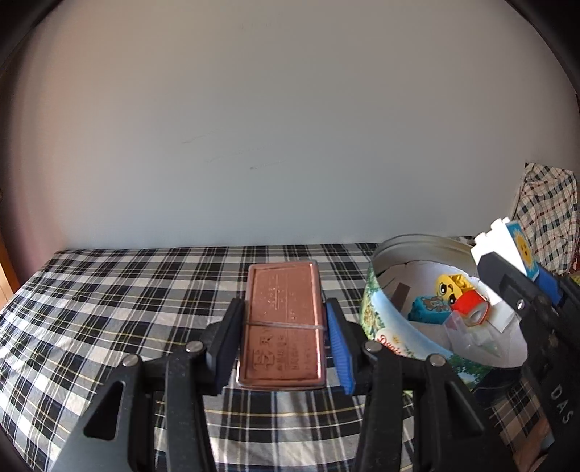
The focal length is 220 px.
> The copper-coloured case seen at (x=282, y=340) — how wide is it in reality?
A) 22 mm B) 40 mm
B
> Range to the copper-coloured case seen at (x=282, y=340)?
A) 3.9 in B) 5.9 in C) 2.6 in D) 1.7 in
A
